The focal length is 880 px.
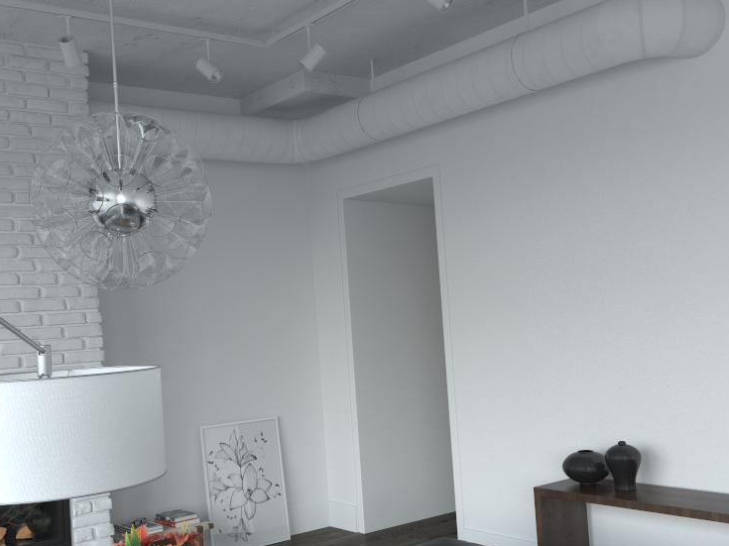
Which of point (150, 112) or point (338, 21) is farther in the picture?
point (150, 112)

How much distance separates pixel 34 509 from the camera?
4.68 metres

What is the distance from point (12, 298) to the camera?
15.4 feet

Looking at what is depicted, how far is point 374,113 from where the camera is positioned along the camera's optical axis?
550 centimetres

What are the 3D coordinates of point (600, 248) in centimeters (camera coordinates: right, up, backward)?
(125, 13, -477)

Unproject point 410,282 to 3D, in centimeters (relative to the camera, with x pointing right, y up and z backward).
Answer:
(35, -8, -683)

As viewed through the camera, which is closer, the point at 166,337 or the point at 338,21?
the point at 338,21

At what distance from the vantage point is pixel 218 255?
6.22m

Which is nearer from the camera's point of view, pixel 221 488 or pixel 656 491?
pixel 656 491

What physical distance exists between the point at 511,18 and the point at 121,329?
3.11 meters

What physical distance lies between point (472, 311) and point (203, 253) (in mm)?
1954

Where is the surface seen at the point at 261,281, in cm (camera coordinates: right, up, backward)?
(-76, -7, -643)

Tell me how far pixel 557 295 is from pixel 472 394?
906 mm

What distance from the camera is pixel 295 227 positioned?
667cm

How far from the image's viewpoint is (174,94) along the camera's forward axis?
20.0ft

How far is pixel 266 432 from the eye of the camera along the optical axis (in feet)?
20.7

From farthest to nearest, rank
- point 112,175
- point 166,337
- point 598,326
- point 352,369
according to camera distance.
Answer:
point 352,369 → point 166,337 → point 598,326 → point 112,175

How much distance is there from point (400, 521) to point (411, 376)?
1.09 metres

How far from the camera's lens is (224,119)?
5.82 meters

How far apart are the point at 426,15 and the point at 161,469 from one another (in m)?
3.92

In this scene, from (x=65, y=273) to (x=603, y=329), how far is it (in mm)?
2984

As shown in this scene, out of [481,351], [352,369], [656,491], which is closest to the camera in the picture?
[656,491]

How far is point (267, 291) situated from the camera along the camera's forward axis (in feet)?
21.2
